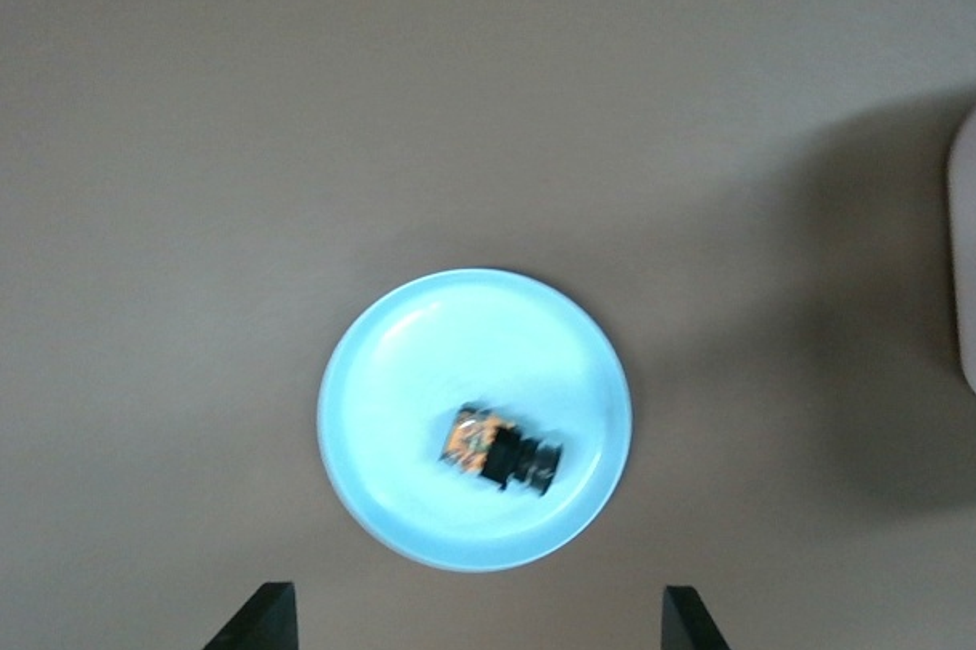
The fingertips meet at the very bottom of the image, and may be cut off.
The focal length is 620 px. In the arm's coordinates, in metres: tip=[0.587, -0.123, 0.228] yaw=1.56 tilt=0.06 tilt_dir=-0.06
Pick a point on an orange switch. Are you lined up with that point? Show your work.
Orange switch: at (499, 452)
Where the gripper would land: (501, 442)
Gap right in the image ≈ -0.002 m
Gap up in the image ≈ -0.005 m
Image right, in the arm's axes = (cos(yaw), sin(yaw)) = (cos(1.56), sin(1.56)) = (0.011, 1.000)
Image up, in the arm's axes = (-sin(yaw), cos(yaw)) = (-1.000, 0.011)
Move = gap right × image right + gap up × image up = -0.002 × (0.011, 1.000) + (-0.005) × (-1.000, 0.011) = (0.005, -0.002) m
Target = tip + move = (0.587, -0.123) + (0.005, -0.002) = (0.592, -0.125) m
Distance to move = √(0.005² + (-0.002)²) = 0.005 m
Lined up (within 0.02 m)? 0.005 < 0.02, so yes
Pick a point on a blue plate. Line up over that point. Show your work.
Blue plate: at (385, 354)
Where the gripper would land: (501, 442)
Gap right in the image ≈ -0.070 m
Gap up in the image ≈ 0.050 m
Image right, in the arm's axes = (cos(yaw), sin(yaw)) = (cos(1.56), sin(1.56)) = (0.011, 1.000)
Image up, in the arm's axes = (-sin(yaw), cos(yaw)) = (-1.000, 0.011)
Move = gap right × image right + gap up × image up = -0.070 × (0.011, 1.000) + 0.050 × (-1.000, 0.011) = (-0.051, -0.069) m
Target = tip + move = (0.587, -0.123) + (-0.051, -0.069) = (0.536, -0.192) m
Distance to move = √((-0.051)² + (-0.069)²) = 0.086 m
Lined up to begin with (within 0.02 m)? 0.086 ≥ 0.02, so no
